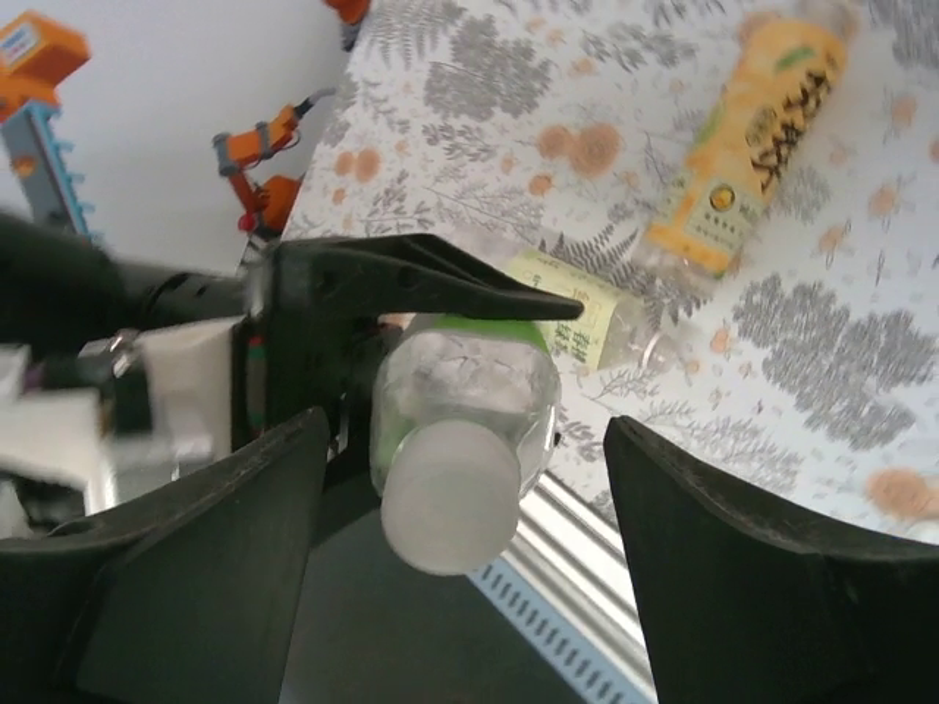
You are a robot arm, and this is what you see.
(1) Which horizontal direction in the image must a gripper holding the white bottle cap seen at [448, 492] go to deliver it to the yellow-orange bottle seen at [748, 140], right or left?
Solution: Right.
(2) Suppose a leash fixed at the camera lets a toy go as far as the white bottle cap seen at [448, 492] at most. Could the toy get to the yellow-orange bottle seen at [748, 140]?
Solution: No.
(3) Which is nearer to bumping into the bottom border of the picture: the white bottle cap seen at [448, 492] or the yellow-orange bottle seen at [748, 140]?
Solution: The white bottle cap.
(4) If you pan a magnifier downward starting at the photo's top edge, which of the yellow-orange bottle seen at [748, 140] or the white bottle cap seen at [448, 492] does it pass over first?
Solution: The yellow-orange bottle.
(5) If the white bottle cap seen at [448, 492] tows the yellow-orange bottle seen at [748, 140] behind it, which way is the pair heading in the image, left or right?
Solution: Left.
